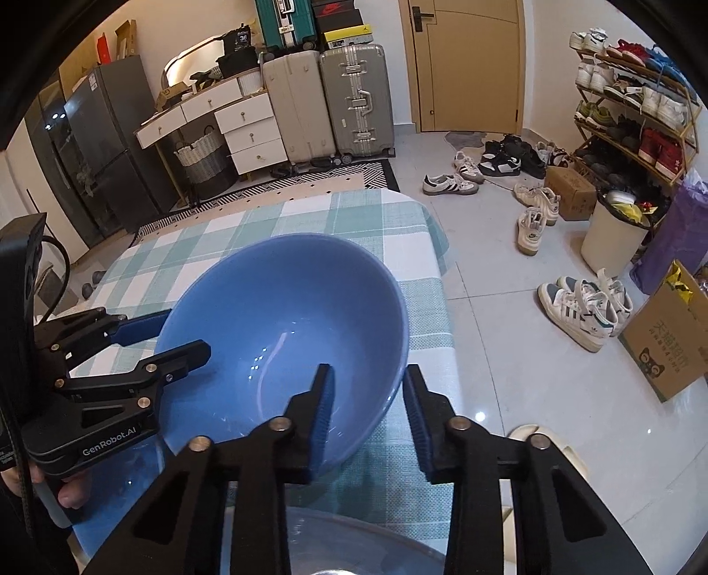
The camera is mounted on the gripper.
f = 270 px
sensor-to-surface at (420, 177) distance: 1.48 m
the surface at (232, 109) to the surface at (406, 240) straight line: 1.76 m
which nearer the surface at (573, 167) or the surface at (185, 216): The surface at (573, 167)
the surface at (468, 480) depth value: 0.05 m
the surface at (185, 216)–the surface at (365, 76) distance: 1.62 m
depth gap the surface at (232, 109) vs the surface at (406, 240): 0.92 m
the surface at (365, 76) range from camera: 1.19 m
